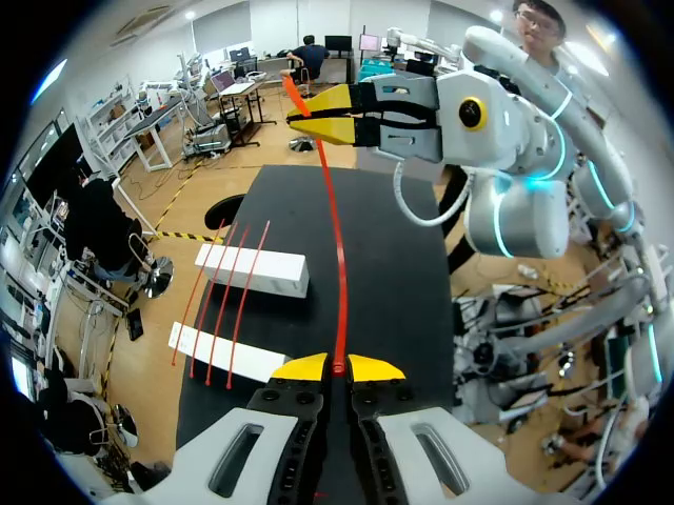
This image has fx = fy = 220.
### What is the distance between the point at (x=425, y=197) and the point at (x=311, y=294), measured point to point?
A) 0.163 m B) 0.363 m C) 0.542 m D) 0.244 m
C)

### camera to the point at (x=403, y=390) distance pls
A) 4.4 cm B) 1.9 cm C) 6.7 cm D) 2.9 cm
C)

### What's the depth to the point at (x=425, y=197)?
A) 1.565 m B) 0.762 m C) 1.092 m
B)

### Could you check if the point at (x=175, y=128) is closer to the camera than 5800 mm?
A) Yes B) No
A)

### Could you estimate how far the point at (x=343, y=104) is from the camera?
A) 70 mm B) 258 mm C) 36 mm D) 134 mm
D)

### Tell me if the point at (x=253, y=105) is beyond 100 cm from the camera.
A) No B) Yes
B)

